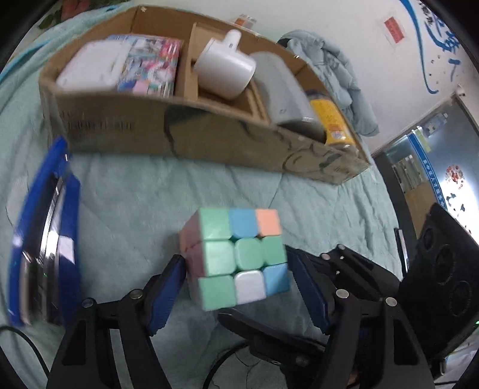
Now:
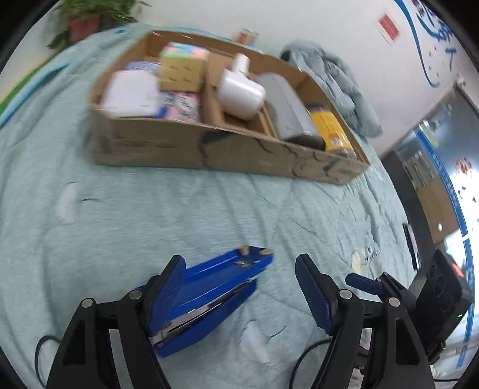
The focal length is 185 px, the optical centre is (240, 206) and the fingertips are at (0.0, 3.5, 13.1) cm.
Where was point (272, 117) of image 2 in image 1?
[263, 99]
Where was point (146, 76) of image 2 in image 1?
[118, 47]
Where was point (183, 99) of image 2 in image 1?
[155, 73]
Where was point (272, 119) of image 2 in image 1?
[263, 101]
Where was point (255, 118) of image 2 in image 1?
[242, 97]
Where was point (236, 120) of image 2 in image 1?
[218, 99]
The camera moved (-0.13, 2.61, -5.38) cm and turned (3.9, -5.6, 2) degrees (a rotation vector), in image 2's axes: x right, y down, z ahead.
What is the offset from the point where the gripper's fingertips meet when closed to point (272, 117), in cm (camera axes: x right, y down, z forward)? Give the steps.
In image 1: (263, 99)
Lens distortion: too large to triangulate
Depth ≈ 24.7 cm
Right of the camera ≈ 4.8 cm
Down from the camera ≈ -13.1 cm
Offset = (right, down, depth) - fingertips = (4.8, -13.1, 24.7) - (0.0, 3.5, 13.1) = (4.8, -16.6, 11.6) cm
Would the fingertips close on that exact spot? no
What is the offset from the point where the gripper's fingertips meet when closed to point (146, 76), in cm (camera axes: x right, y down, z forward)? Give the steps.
In image 1: (118, 47)
Lens distortion: too large to triangulate
Depth ≈ 18.3 cm
Right of the camera ≈ -13.0 cm
Down from the camera ≈ -18.1 cm
Offset = (right, down, depth) - fingertips = (-13.0, -18.1, 18.3) - (0.0, 3.5, 13.1) = (-13.0, -21.6, 5.2) cm
Would the fingertips close on that exact spot? no
